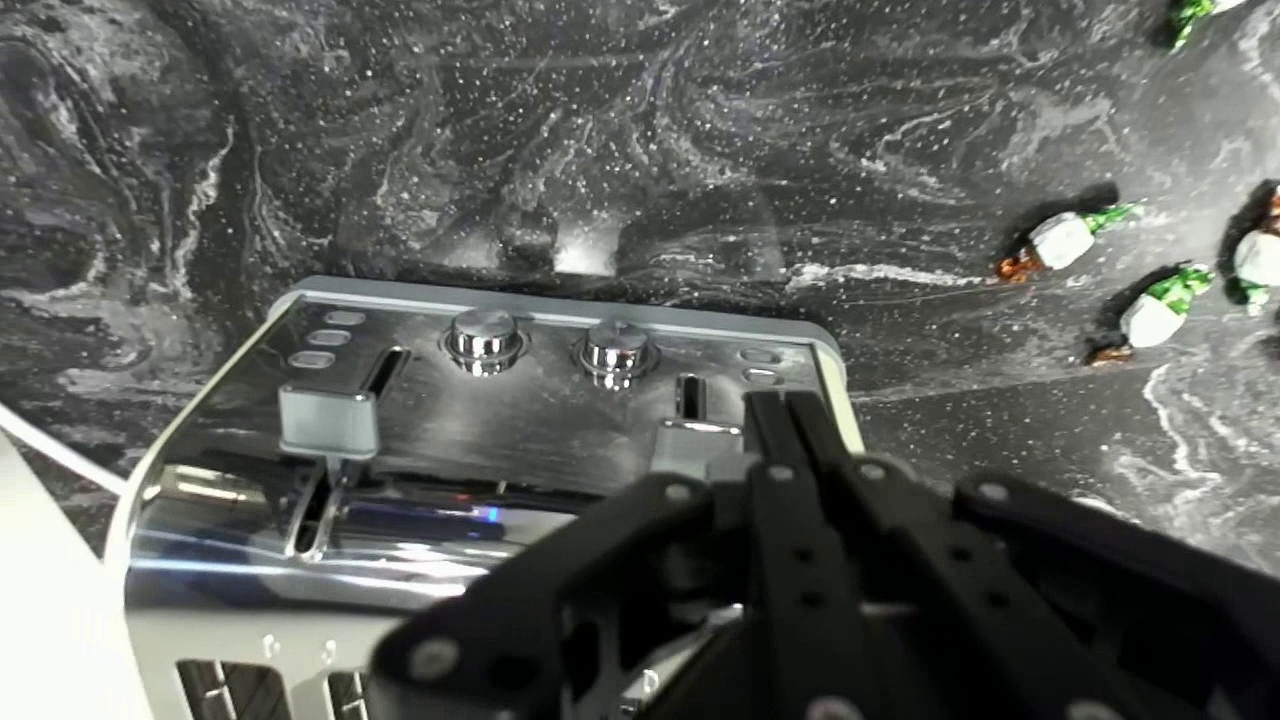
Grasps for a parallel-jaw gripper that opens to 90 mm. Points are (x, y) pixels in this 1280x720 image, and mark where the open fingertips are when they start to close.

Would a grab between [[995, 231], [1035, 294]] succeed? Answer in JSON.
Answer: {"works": false, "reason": "slips"}

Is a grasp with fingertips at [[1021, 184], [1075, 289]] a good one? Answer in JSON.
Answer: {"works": true}

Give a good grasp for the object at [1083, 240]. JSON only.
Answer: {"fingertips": [[1019, 213], [1065, 273]]}

